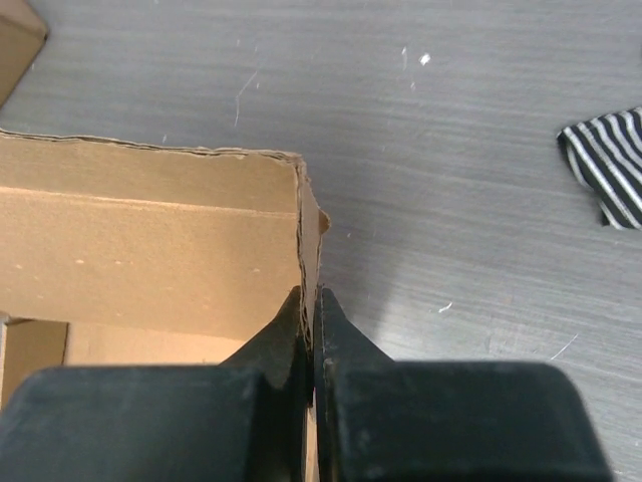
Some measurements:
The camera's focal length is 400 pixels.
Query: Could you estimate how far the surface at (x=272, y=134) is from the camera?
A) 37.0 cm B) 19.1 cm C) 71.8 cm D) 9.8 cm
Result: A
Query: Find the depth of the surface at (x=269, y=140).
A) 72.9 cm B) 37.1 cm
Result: B
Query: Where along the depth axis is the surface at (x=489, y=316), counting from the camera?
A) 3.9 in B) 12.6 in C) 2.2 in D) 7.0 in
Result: B
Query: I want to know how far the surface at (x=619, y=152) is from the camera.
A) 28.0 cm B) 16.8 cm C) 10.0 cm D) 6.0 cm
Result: A
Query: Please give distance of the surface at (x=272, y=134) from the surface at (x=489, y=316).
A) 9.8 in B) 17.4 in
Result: A
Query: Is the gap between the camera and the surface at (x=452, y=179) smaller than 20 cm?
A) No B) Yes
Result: A
